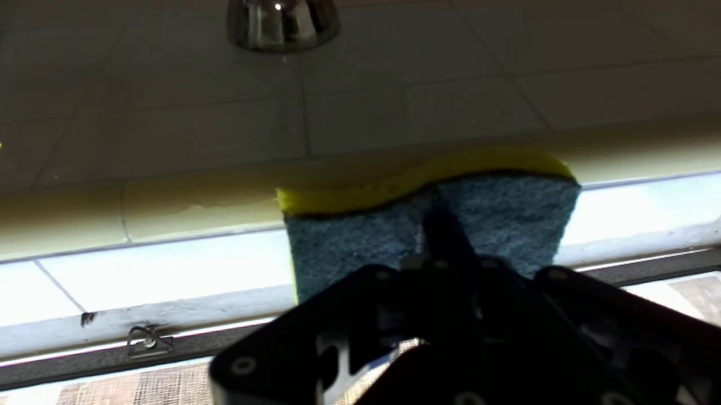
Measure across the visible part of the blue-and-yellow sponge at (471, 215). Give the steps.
Actual size ≈ 11.2 cm
Edge pixels: (288, 237), (575, 203)
Size in the image = √((575 − 288)² + (237 − 203)²) = 289 px
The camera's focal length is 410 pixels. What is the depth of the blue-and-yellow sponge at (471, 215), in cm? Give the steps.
Distance = focal length × actual size ÷ size in the image = 410 × 11.2 ÷ 289 = 15.9 cm
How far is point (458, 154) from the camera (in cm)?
15.8
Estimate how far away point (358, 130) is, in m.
0.187
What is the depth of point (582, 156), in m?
0.179
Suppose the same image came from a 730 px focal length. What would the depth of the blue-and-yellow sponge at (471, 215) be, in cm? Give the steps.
Distance = focal length × actual size ÷ size in the image = 730 × 11.2 ÷ 289 = 28.3 cm
